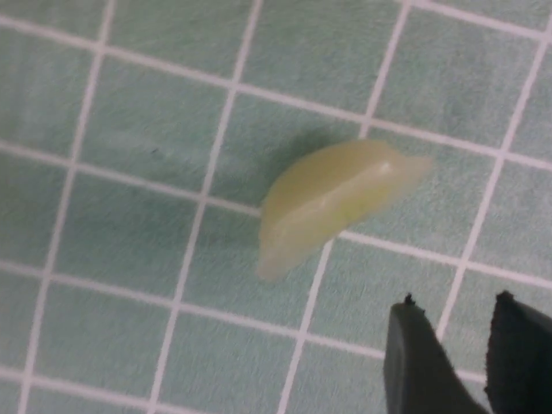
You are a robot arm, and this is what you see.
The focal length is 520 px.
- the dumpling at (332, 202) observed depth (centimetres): 16.2
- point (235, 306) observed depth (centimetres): 19.1
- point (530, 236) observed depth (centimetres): 18.8
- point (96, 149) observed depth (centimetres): 18.3
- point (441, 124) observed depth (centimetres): 18.3
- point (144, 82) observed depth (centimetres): 18.1
